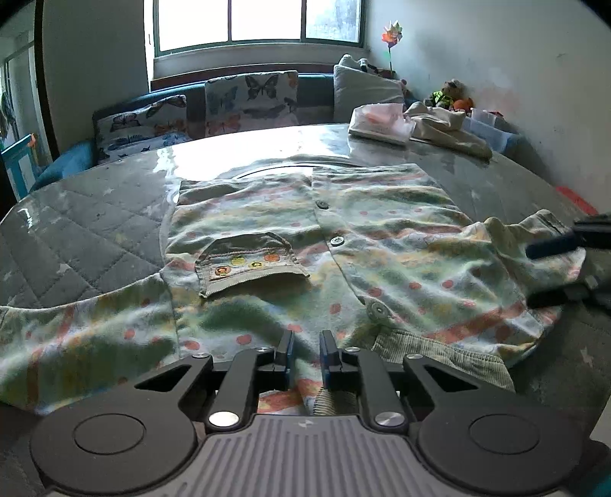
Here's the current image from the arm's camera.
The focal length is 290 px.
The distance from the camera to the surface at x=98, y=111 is 126 cm.
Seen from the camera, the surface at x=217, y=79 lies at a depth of 144 cm.
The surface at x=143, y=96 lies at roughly 136 cm from the camera.
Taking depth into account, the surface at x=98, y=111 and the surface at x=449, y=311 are 210 cm apart.
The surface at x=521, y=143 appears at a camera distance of 130 cm.
